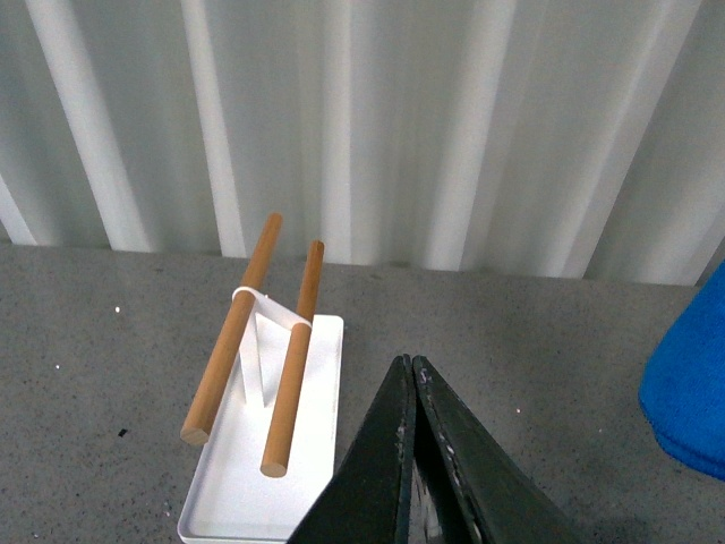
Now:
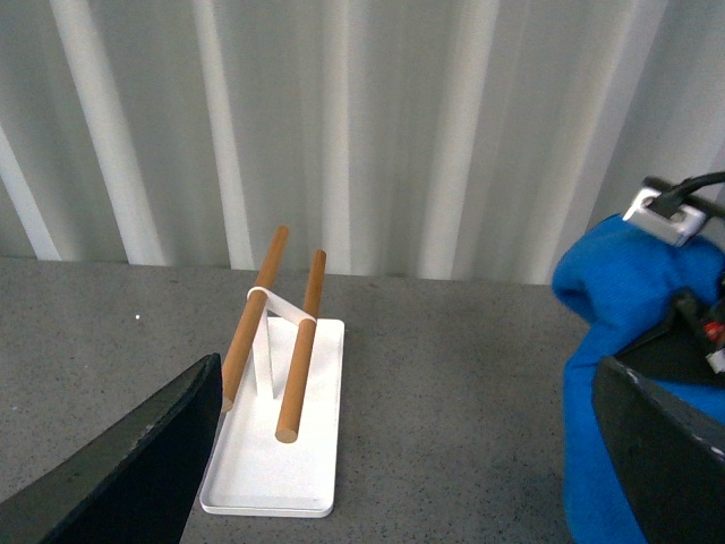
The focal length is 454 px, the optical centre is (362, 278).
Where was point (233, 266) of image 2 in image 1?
[224, 254]
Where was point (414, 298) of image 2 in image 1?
[419, 292]
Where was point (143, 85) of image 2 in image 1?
[120, 51]
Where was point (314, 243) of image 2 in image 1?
[312, 229]
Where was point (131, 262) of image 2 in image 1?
[114, 247]
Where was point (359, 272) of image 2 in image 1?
[361, 261]
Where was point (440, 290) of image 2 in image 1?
[447, 283]
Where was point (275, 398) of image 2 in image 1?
[266, 406]
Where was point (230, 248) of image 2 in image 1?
[221, 235]
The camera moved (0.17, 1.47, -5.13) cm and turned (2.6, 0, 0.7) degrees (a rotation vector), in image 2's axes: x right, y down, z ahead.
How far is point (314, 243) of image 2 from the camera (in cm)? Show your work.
Same point in image 1: (312, 229)
Lens distortion: small
With the camera's turn undone = (312, 229) rotated by (-2.6, 0, -0.7) degrees = (312, 250)
Disparity in y = 250 - 243 = 7 px, too small to triangulate
Depth by eye: about 68.2 cm
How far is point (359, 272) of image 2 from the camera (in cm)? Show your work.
Same point in image 1: (361, 261)
Lens distortion: small
With the camera's turn undone = (361, 261) rotated by (-2.6, 0, -0.7) degrees = (361, 282)
Disparity in y = 282 - 272 = 10 px
Pixels from centre = 282 - 278 = 4 px
Depth = (focal length * move down - pixels from centre * move ahead) / disparity = (454 * 1.47 - 4 * (-5.13)) / 10 = (667.38 - (-20.52)) / 10 = 687.9 / 10 = 68.8 cm
